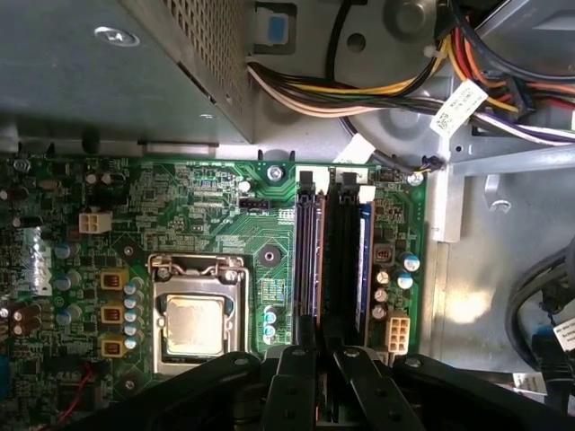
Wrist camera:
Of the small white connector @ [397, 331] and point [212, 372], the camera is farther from the small white connector @ [397, 331].
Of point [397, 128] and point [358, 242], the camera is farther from point [397, 128].
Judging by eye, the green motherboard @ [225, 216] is 18.6 cm from the camera.
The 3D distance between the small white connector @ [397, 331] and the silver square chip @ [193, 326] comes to 10.6 cm.
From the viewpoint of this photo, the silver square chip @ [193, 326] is 18.7 cm away.
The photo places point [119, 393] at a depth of 19.6 cm.
